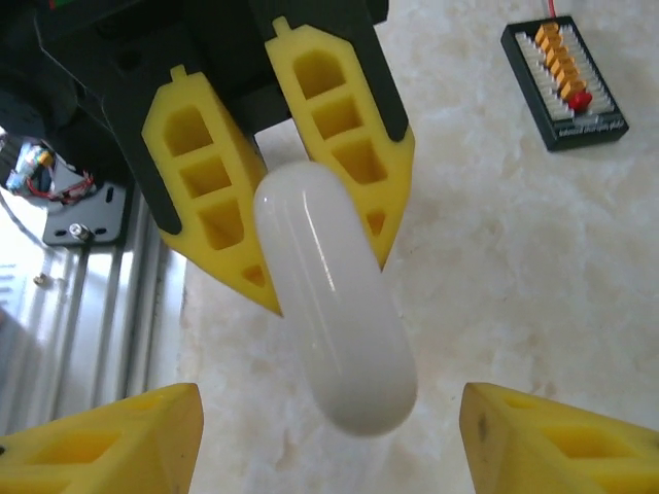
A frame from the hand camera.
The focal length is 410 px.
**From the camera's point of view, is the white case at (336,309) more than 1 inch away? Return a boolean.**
true

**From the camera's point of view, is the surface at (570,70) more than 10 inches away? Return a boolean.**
true

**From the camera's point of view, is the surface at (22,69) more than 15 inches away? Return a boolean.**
false

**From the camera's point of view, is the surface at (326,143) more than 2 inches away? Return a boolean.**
true

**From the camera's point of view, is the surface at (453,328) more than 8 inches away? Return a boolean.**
true

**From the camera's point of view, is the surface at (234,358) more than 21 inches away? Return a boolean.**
false

